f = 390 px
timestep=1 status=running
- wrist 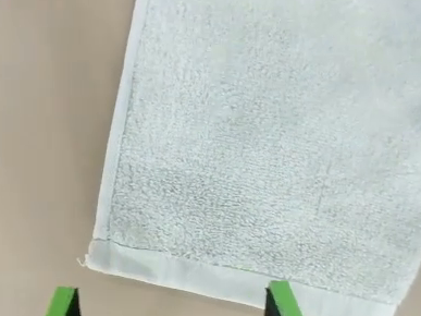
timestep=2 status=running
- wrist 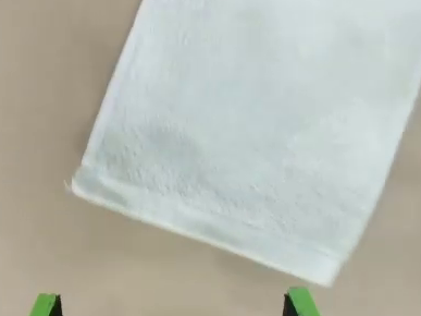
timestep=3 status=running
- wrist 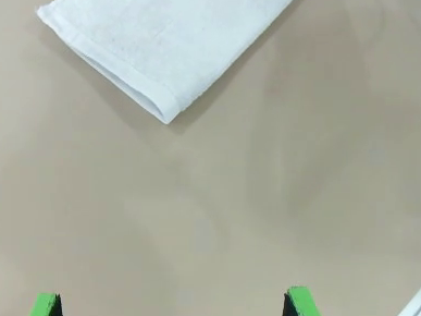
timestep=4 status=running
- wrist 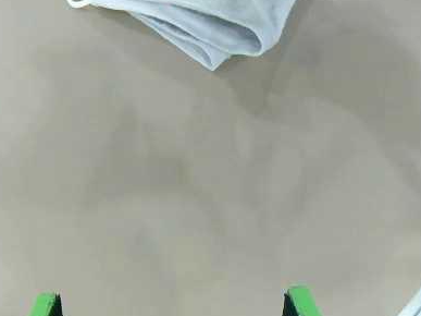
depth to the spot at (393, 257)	37 cm
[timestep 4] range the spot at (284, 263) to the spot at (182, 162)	13 cm
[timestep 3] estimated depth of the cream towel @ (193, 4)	39 cm
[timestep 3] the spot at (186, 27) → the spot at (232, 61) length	6 cm
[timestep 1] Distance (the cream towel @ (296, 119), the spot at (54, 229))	14 cm
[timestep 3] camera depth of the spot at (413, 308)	50 cm
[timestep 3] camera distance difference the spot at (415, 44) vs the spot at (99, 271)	7 cm
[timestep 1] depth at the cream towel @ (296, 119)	20 cm
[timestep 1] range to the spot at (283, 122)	20 cm
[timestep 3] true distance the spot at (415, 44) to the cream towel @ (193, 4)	26 cm
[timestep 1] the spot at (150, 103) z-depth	19 cm
